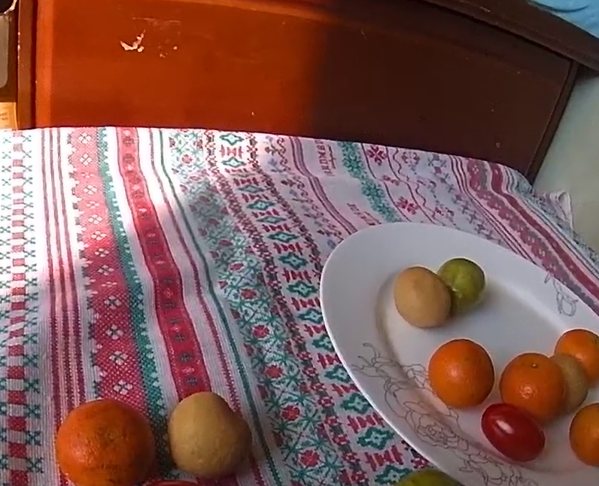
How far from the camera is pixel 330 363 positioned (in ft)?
0.805

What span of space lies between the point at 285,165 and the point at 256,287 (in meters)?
0.142

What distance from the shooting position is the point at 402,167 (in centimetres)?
43.7

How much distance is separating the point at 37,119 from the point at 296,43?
7.29 inches

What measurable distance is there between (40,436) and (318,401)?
0.110 meters

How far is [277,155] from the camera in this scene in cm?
38.8

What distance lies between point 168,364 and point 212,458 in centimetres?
5.6

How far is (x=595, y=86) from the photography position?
18.29 inches

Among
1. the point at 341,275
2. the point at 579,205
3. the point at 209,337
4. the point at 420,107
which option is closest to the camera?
the point at 209,337

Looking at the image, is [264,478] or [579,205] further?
[579,205]

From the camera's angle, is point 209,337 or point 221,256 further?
point 221,256

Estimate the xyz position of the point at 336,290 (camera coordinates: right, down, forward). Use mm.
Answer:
(18, 22, 268)

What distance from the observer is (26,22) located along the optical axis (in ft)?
1.037

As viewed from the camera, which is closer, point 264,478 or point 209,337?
point 264,478

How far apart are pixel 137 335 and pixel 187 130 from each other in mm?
177

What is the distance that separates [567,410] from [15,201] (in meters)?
0.310

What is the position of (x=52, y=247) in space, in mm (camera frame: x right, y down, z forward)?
(-121, -1, 261)

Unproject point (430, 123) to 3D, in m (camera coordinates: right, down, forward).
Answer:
(0.109, -0.101, 0.451)

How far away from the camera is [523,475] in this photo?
207 mm

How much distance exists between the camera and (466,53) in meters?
0.420

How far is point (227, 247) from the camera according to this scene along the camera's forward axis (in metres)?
0.292

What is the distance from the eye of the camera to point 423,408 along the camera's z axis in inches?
8.74

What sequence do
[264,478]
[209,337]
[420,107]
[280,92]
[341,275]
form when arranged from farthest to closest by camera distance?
[420,107], [280,92], [341,275], [209,337], [264,478]
